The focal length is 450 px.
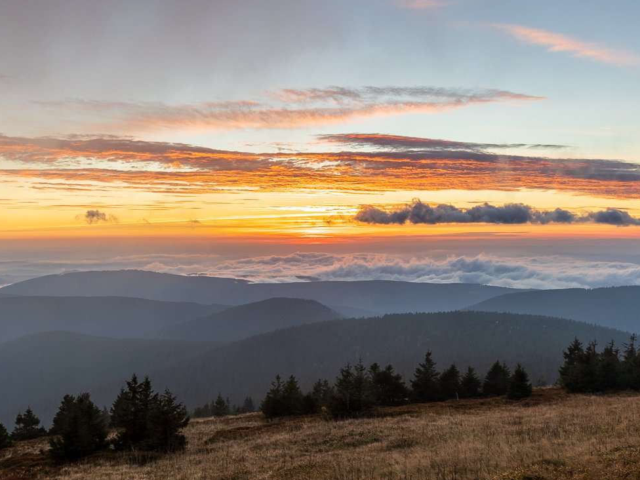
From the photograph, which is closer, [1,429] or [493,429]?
[493,429]

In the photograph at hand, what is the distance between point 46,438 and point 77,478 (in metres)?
26.9

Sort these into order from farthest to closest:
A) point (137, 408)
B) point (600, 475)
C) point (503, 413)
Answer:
point (503, 413), point (137, 408), point (600, 475)

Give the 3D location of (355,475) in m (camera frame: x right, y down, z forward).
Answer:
(1.23, 8.53, 16.34)

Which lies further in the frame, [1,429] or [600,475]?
[1,429]

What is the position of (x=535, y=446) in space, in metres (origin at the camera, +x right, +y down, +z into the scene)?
(8.47, 8.19, 18.32)

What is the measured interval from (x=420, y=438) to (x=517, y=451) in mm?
7115

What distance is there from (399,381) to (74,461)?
39.2 metres

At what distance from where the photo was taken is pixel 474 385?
5741 cm

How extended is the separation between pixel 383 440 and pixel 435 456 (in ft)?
22.3

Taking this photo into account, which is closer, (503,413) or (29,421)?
(503,413)

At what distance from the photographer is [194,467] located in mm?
21595

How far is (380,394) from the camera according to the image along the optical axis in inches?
2104

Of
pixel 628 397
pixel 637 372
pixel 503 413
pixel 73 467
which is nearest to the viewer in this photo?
pixel 73 467

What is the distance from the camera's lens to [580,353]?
57887mm

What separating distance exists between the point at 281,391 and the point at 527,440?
32.2 meters

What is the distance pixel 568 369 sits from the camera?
54458 millimetres

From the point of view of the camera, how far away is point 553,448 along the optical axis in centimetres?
1735

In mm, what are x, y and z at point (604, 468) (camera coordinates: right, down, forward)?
(8336, 6758, 13766)

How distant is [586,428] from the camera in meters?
21.9

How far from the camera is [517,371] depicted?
47.0m

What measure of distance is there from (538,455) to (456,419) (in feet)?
53.8

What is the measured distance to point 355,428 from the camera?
30.2 m
